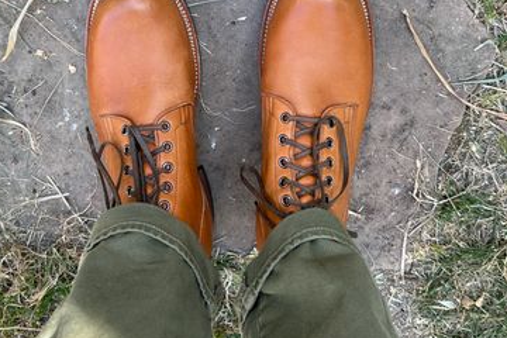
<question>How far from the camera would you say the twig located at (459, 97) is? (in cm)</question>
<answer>Roughly 100.2 cm from the viewpoint.</answer>
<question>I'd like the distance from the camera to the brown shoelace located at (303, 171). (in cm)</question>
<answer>The depth is 97.7 cm.</answer>
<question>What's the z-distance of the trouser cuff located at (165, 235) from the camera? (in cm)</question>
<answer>Roughly 86.5 cm.</answer>
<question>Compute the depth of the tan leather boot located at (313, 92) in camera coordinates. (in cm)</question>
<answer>About 99.0 cm.</answer>
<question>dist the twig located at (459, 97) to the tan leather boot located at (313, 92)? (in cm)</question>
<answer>About 14.6 cm, straight-line.</answer>
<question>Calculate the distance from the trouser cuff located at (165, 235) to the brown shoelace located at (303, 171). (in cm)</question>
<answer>About 17.6 cm apart.</answer>
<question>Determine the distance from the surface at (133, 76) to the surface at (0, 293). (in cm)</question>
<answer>Straight line: 26.9 cm.</answer>
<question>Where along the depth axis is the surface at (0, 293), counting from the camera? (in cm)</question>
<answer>That's 104.8 cm.</answer>
